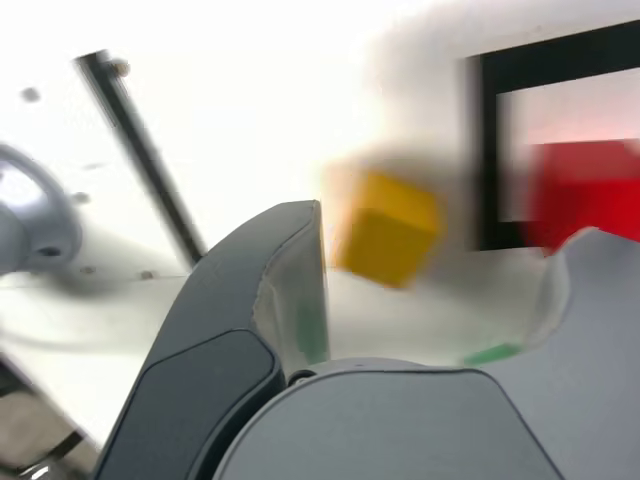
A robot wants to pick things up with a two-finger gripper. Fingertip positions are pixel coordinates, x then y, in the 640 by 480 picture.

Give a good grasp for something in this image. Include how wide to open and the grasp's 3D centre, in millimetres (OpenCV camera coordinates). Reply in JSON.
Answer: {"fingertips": [[326, 212], [443, 235]], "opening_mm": 63, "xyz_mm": [36, -9, 210]}

